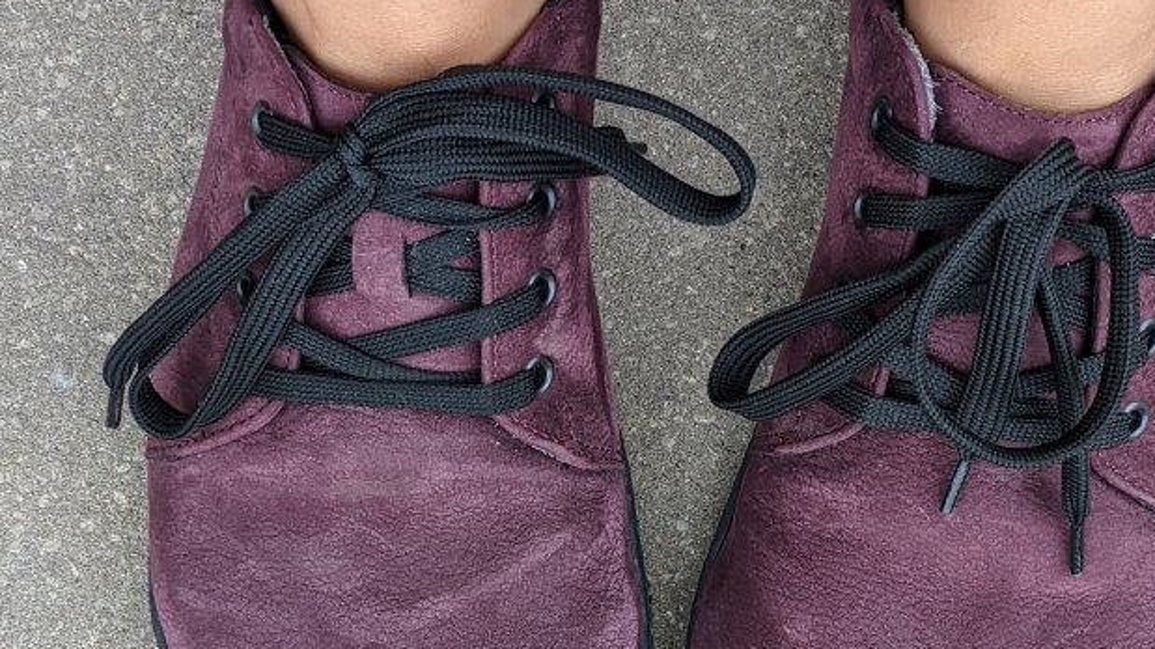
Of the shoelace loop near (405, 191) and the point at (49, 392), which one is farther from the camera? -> point at (49, 392)
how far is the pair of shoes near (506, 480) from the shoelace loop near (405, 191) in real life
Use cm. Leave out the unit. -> 6.4
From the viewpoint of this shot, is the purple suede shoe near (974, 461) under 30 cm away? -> No.
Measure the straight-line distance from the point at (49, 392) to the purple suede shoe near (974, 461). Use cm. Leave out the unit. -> 21.1
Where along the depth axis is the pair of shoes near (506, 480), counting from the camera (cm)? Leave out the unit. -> 41.2
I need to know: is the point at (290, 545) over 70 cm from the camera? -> No.
